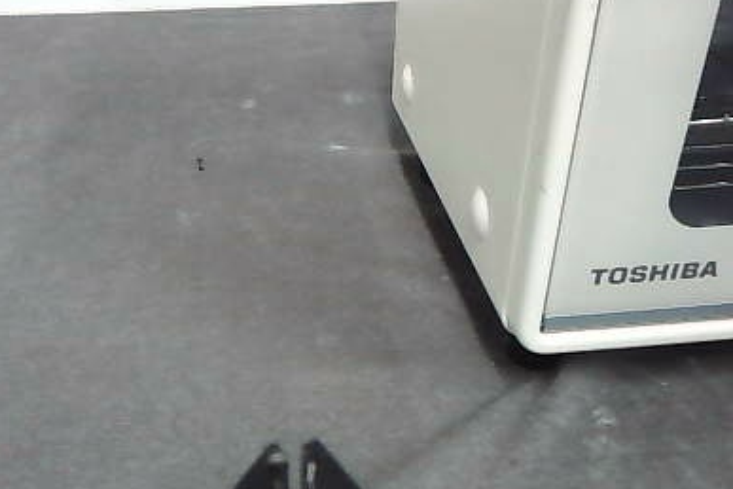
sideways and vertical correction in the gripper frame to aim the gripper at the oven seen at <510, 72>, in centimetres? The sideways and vertical offset from the gripper's axis to the oven seen at <510, 72> is 6.7 cm right and 3.3 cm up.
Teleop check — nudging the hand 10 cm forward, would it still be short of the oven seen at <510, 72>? Yes
